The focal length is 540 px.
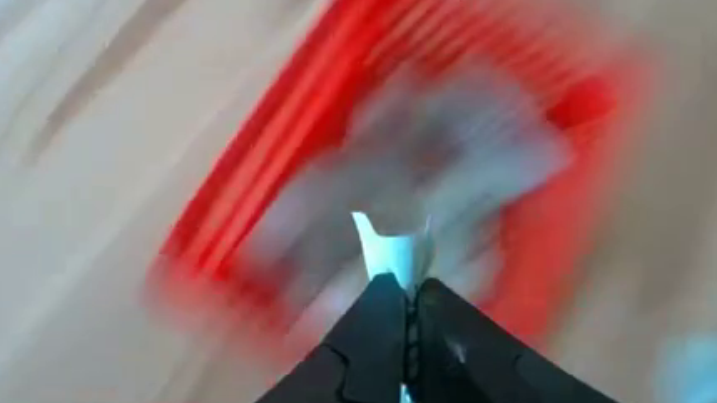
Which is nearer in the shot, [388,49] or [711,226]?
[388,49]

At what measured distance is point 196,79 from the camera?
0.23 metres

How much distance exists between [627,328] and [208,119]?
0.20m

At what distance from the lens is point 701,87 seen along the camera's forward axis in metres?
0.27

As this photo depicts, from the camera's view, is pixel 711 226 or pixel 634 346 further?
pixel 711 226

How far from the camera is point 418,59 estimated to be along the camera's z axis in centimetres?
23.2

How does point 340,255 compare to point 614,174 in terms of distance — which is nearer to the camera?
point 340,255

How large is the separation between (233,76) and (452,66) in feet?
0.30

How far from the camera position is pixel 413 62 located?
23.1cm

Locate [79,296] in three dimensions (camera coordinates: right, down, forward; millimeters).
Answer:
(-102, 35, 198)

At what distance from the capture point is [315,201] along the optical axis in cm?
20.8

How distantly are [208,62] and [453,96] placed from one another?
4.11 inches

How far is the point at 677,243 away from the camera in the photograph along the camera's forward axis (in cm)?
24.5

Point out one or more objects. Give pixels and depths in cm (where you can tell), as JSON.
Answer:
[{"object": "basket", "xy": [393, 158], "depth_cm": 22.0}, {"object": "bill", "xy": [386, 248]}]

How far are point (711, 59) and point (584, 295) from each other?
0.15m

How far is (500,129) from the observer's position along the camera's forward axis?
23.0cm

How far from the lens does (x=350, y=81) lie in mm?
226

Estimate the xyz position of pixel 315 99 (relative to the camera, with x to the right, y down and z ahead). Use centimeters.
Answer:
(-1.8, -4.1, 22.1)
